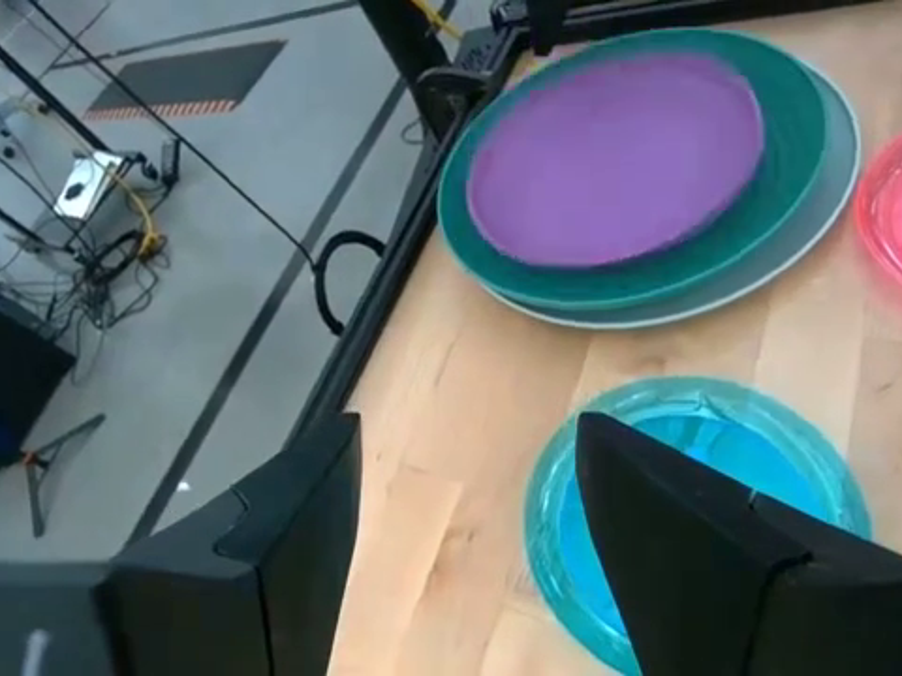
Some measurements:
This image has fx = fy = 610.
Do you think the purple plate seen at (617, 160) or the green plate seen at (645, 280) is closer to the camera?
In the comparison between the purple plate seen at (617, 160) and the green plate seen at (645, 280), the closer to the camera is the green plate.
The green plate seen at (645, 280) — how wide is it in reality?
The green plate seen at (645, 280) is approximately 24.2 cm in width.
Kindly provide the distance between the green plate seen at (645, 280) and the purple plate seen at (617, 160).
From the green plate seen at (645, 280) to the purple plate seen at (617, 160) it is 10.1 cm.
